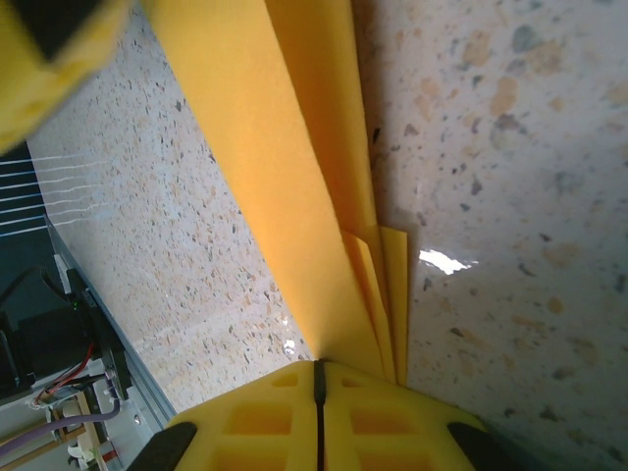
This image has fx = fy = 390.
Query: The spot at (12, 167) is less than 900 mm from camera, true? True or false?
Result: true
Query: I wonder if the spot at (192, 235) is further away from the camera than the spot at (441, 115). True or false?
Result: true
Query: How far do you reckon the spot at (429, 230) is from the spot at (441, 115)? A rough figure will do.
Result: 18 mm
Query: Quick one: depth of the spot at (356, 75)? A rough figure will do.
Result: 62 mm
